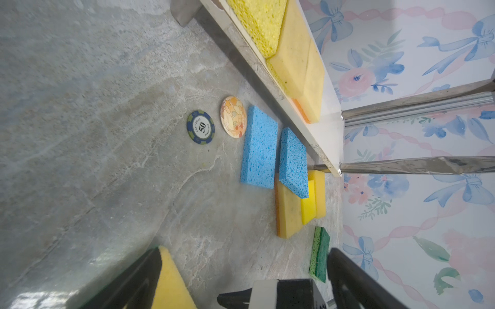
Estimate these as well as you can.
Which way to the poker chip at (200, 122) from the tool tip, left or right? -> left
How far must you still advance to be level with the poker chip at (200, 122) (millimeters)? No need to be exact. -> 149 millimeters
In the robot's wrist image, does the tool tip move up or down to aim at the poker chip at (200, 122)? -> up
